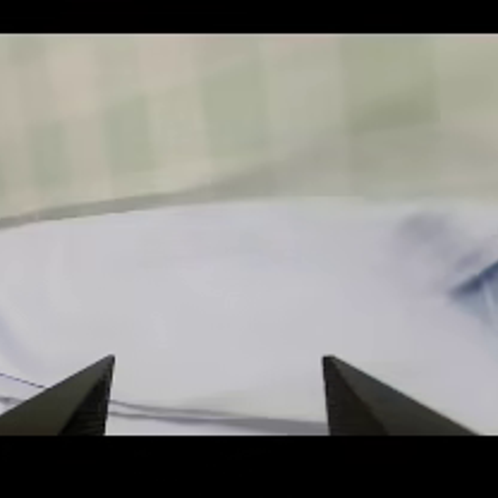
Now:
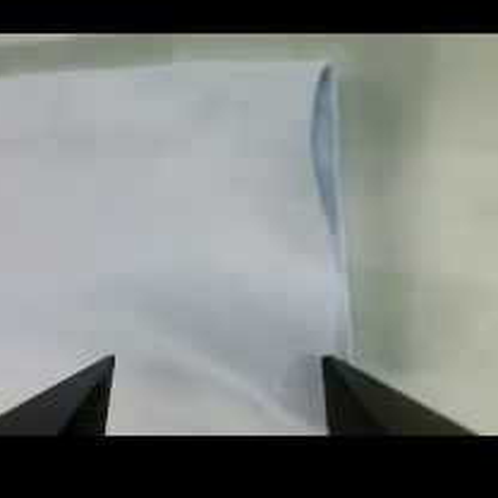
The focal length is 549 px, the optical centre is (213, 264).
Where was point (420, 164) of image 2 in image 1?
out of view
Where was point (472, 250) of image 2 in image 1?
out of view
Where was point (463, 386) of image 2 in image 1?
out of view
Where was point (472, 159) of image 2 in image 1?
out of view
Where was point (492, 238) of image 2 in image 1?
out of view
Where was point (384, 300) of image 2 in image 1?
out of view
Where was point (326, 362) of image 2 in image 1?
on the gripper
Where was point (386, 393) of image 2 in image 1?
on the gripper
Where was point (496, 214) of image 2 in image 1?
out of view
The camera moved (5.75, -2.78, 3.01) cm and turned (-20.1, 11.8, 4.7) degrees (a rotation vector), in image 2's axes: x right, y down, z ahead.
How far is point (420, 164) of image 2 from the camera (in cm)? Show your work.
In image 1: out of view, so can't triangulate
Depth ≈ 17.4 cm
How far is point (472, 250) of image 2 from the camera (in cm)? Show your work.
In image 1: out of view, so can't triangulate
Depth ≈ 18.1 cm
